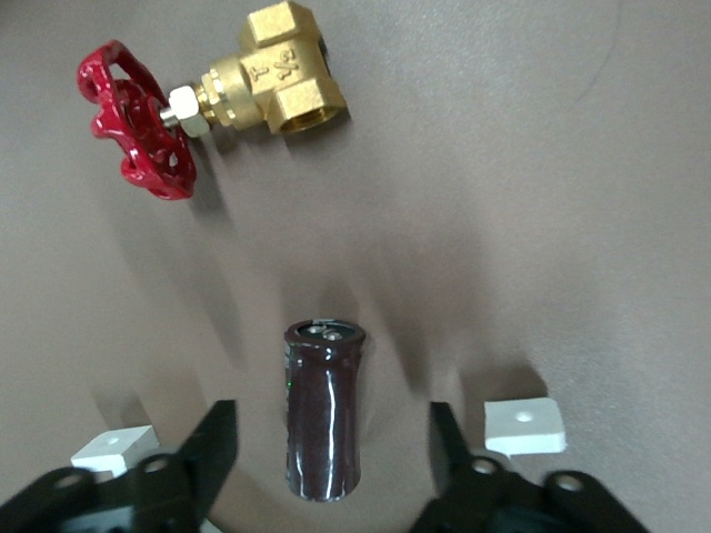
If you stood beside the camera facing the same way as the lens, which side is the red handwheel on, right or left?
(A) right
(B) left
(B) left
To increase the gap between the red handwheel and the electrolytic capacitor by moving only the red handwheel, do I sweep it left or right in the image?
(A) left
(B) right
(A) left
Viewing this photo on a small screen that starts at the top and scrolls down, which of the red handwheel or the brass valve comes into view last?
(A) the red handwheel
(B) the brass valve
(A) the red handwheel
